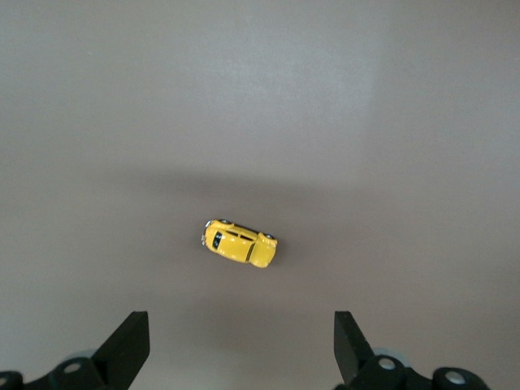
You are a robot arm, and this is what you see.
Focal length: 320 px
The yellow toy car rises three centimetres from the table.
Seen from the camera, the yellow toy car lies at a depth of forty-four centimetres.
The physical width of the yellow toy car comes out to five centimetres.
